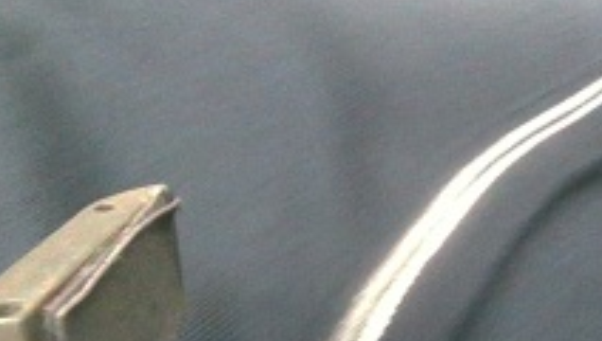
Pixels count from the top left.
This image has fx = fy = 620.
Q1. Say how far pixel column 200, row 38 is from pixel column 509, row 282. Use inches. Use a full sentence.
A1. The direct distance between pixel column 200, row 38 and pixel column 509, row 282 works out to 5.9 inches.

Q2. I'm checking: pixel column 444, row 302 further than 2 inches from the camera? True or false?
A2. True.

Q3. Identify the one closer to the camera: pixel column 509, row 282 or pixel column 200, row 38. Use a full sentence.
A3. Comparing pixel column 509, row 282 and pixel column 200, row 38, the smaller distance from the camera belongs to pixel column 509, row 282.

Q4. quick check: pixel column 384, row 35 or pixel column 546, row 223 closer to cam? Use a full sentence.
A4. Of pixel column 384, row 35 and pixel column 546, row 223, the one in front from the camera's view is pixel column 546, row 223.

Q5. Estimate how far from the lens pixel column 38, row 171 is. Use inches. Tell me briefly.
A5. Pixel column 38, row 171 sits 7.8 inches from the camera.

